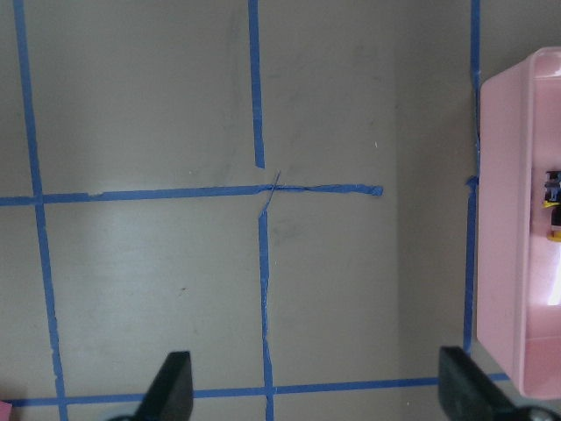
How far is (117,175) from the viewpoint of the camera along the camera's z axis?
44.2 cm

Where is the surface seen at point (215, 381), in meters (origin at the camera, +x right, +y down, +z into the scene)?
(-0.078, 0.198, 0.477)

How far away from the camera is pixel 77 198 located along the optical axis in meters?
0.44

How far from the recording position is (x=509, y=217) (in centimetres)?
38.9

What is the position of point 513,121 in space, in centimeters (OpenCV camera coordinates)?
(21.4, -8.4, 37.6)

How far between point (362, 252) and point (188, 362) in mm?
344

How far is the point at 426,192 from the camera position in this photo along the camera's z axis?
45.4cm

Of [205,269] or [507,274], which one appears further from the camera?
[205,269]

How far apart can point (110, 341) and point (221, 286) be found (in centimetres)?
14.3

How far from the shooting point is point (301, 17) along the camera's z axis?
0.42 metres

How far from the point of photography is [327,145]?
0.44m

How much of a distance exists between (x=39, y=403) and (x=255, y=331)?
0.879 feet

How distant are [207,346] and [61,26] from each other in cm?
37.9

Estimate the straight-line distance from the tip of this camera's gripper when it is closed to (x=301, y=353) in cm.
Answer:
33.3

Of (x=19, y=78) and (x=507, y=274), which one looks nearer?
(x=507, y=274)

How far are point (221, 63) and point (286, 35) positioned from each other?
0.243 ft

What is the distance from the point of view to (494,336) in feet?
1.41

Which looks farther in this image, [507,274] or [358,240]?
[358,240]

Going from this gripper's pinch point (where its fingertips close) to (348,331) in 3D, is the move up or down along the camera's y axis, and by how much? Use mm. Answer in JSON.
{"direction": "down", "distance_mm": 81}

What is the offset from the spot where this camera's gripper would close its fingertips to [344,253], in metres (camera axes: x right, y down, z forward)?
(0.059, -0.011, 0.300)

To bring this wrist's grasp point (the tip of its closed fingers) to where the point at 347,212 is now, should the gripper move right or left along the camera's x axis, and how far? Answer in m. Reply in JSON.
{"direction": "right", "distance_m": 0.061}

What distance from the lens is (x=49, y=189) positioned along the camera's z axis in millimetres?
441

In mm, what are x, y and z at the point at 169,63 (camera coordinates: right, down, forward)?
(-118, -156, 427)

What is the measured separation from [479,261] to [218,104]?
34.0 cm

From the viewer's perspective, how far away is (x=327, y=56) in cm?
43.0
